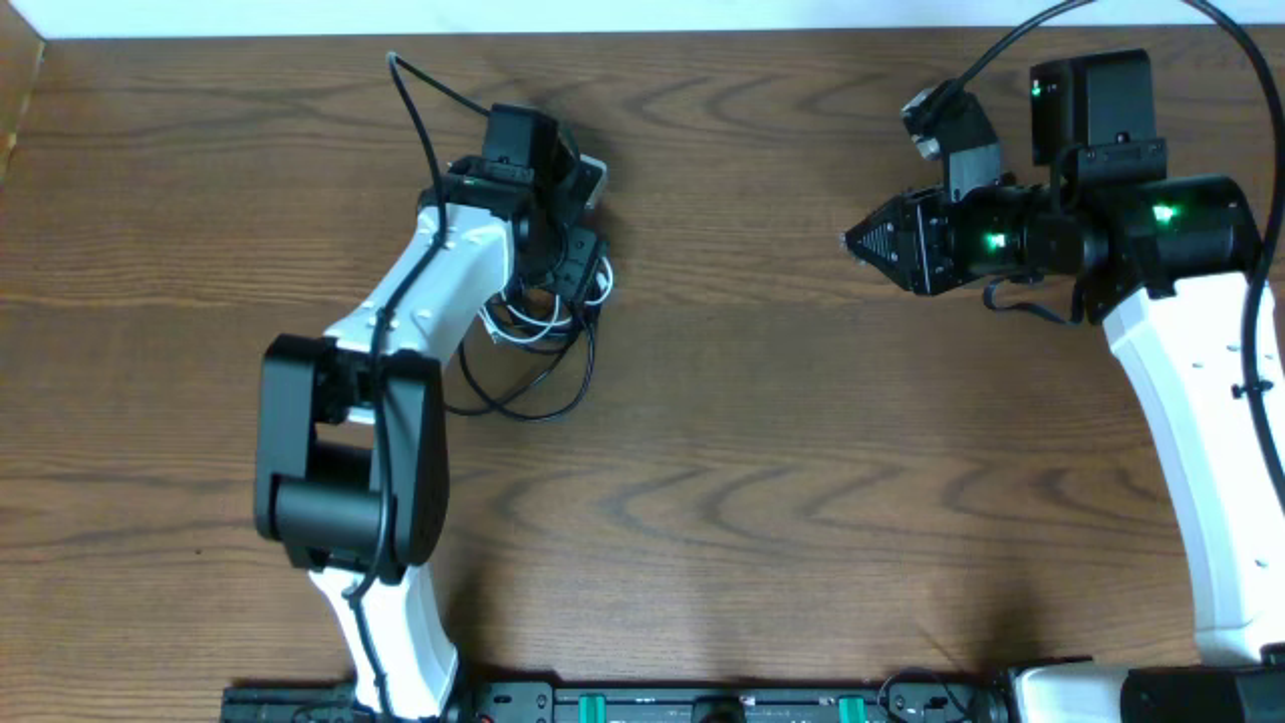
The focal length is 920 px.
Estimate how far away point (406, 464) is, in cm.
49.3
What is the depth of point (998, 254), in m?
0.578
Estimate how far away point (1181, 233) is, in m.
0.452
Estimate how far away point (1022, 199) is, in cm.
56.6
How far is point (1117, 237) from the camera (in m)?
0.456
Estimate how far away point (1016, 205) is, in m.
0.566
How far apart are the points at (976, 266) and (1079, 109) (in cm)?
12.1
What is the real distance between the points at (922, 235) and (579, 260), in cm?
34.1
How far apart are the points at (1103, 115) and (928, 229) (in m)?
0.126
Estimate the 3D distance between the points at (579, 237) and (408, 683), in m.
0.407
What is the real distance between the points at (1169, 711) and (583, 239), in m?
0.575
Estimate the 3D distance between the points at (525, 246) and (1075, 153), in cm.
37.2
